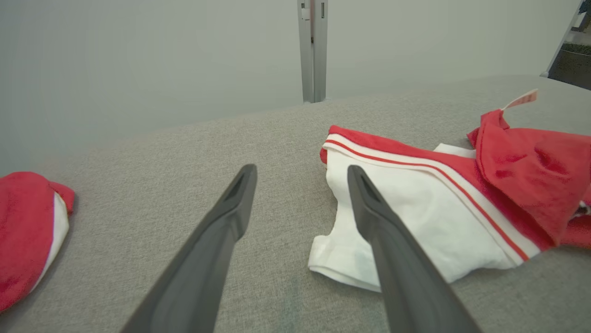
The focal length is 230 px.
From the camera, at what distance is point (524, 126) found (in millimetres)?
283

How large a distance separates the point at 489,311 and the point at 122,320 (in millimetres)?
233

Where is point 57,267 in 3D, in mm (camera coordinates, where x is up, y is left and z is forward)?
(-87, 192, 171)

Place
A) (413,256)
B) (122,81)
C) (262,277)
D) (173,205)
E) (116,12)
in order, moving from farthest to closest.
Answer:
1. (122,81)
2. (116,12)
3. (173,205)
4. (262,277)
5. (413,256)

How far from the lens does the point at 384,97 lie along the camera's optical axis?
0.398 m

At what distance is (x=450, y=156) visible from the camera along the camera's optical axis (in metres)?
0.169

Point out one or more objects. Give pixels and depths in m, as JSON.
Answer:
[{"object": "jersey", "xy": [415, 208], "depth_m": 0.148}]

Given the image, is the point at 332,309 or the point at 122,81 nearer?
the point at 332,309

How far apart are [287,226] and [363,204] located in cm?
11.5

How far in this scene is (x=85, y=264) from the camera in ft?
0.562

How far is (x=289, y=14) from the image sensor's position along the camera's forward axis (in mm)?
555

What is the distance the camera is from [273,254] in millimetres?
168

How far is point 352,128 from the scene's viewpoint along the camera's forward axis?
0.301m

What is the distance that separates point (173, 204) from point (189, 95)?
19.07 inches

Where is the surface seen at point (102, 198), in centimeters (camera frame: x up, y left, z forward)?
(-4.1, 20.2, 23.0)

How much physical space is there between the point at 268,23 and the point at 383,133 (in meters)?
0.447

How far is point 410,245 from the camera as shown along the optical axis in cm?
6.6

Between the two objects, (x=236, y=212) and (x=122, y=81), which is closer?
(x=236, y=212)
